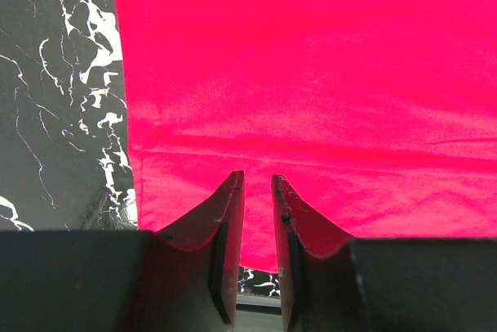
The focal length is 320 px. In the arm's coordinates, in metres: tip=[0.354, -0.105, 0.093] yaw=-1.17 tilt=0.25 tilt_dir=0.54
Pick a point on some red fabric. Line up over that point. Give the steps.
Red fabric: pixel (348, 69)
Going straight down, the gripper lands at: (263, 99)
Offset right in the image ≈ 0.052 m
Offset up in the image ≈ 0.023 m
Image right, in the arm's axes = (cos(yaw), sin(yaw)) = (cos(-1.17), sin(-1.17)) = (0.390, -0.921)
Image up, in the arm's axes = (-sin(yaw), cos(yaw)) = (0.921, 0.390)
Move = offset right * image right + offset up * image up = 0.052 * (0.390, -0.921) + 0.023 * (0.921, 0.390) = (0.041, -0.039) m
New position = tip + move = (0.354, -0.105) + (0.041, -0.039) = (0.395, -0.144) m
Distance to move = sqrt(0.041^2 + (-0.039)^2) = 0.057 m
Already lined up (within 0.02 m)? 0.057 >= 0.02, so no
